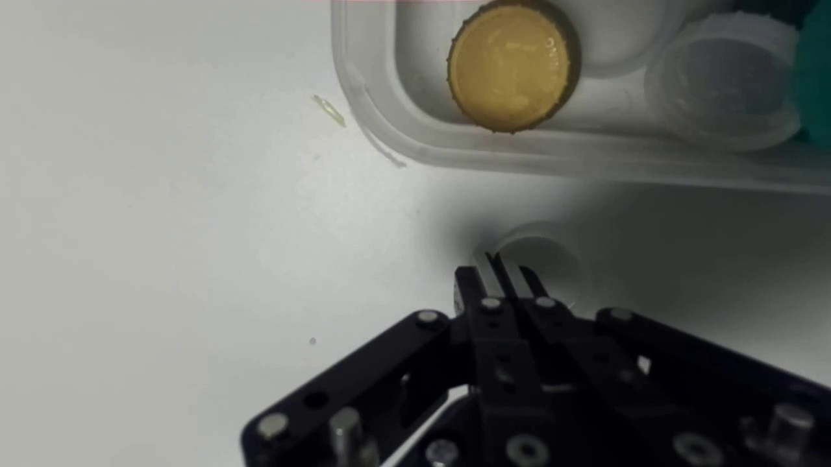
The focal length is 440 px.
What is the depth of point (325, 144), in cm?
16.6
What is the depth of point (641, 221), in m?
0.16
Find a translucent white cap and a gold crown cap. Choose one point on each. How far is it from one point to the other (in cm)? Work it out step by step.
Translucent white cap: pixel (720, 85), depth: about 12.7 cm
Gold crown cap: pixel (510, 67), depth: about 13.1 cm
Offset across the image: about 5.9 cm
Depth offset = 13.1 - 12.7 = 0.4 cm
Distance = sqrt(offset across the image^2 + depth offset^2) = sqrt(5.9^2 + 0.4^2) = 5.9 cm
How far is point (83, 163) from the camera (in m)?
0.18
